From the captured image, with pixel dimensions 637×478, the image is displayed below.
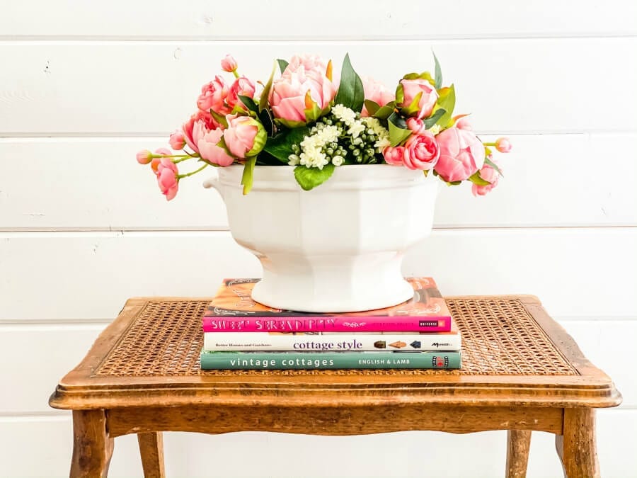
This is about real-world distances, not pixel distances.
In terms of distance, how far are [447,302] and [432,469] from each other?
14.8 inches

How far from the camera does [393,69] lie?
1193 millimetres

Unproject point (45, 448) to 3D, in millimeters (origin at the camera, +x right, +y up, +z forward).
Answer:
(-503, -386, 1307)

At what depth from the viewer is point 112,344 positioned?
0.94 metres

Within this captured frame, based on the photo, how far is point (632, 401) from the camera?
4.24 ft

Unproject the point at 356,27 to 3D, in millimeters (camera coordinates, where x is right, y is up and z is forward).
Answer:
(63, 352, 1184)

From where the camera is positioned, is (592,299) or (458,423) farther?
(592,299)

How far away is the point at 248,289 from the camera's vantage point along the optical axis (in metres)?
0.99

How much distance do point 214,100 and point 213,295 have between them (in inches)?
20.2

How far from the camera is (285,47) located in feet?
3.90

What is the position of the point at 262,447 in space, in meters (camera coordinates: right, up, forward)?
(-0.10, -0.39, 1.31)

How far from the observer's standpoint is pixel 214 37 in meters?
1.19

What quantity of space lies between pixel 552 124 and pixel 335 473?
2.43ft

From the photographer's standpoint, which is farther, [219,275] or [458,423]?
[219,275]

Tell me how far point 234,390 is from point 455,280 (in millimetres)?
584

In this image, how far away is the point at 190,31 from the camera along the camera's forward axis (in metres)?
1.18

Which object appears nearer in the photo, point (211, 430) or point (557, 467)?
point (211, 430)

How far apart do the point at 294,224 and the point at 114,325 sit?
0.36m

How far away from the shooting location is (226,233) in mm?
1248

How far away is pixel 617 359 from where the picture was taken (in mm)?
1280

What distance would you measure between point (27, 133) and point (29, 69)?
0.11m
